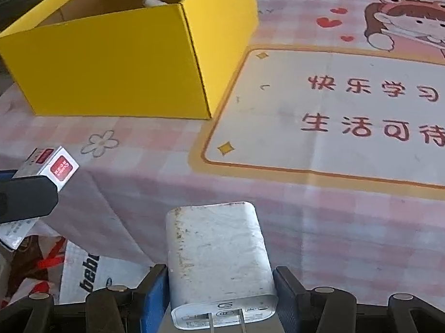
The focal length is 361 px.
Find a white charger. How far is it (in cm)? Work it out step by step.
Position in the image: (218, 258)
Edges: (169, 280), (272, 272)
Size in pixels = √((272 - 169)² + (280 - 272)²) = 103 px
Real size ≈ 3.7 cm
Depth = focal length · real size / size in pixels = 361 · 3.7 / 103 = 13.0 cm
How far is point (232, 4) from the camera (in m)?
0.342
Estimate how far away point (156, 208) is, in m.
0.325
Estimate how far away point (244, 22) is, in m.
0.393
